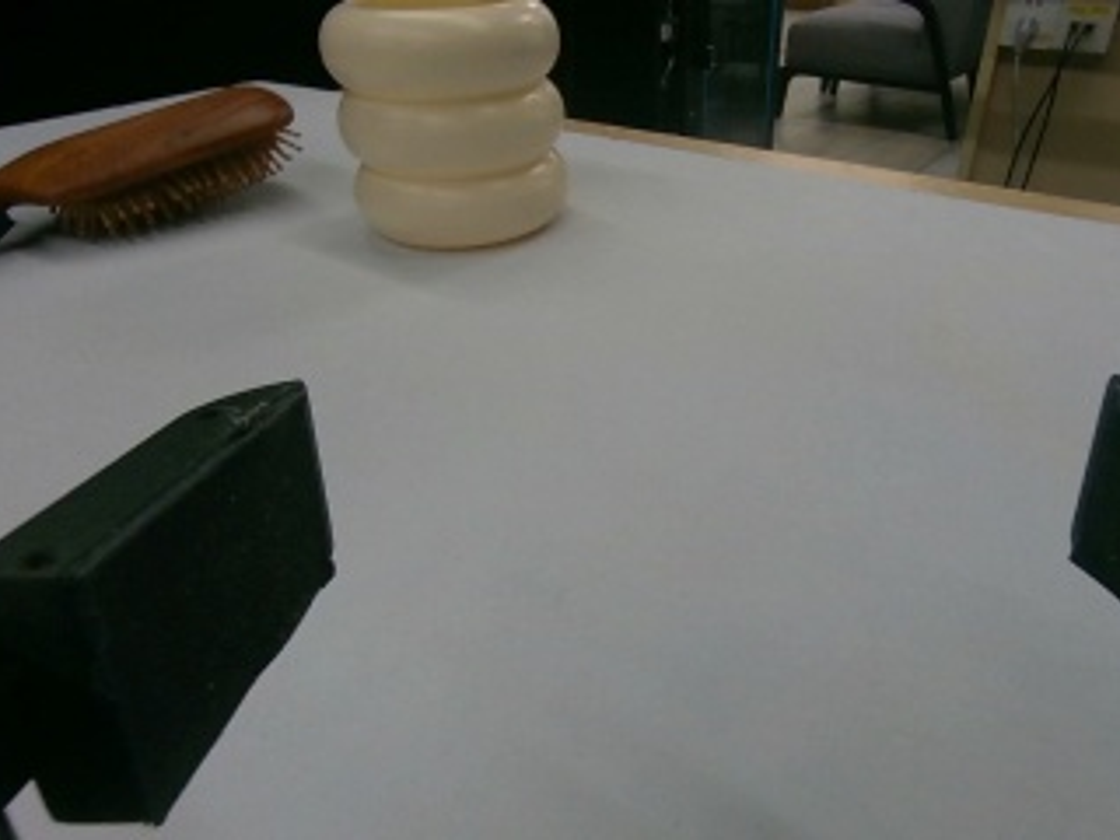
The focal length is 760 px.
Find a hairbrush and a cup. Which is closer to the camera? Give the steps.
Hairbrush: pixel (148, 148), depth ≈ 35.9 cm
Cup: pixel (449, 120), depth ≈ 32.0 cm
Compare the depths: 32.0 < 35.9
Closer to the camera: cup
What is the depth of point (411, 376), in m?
0.262
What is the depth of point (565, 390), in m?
0.252
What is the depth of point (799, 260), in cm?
34.0
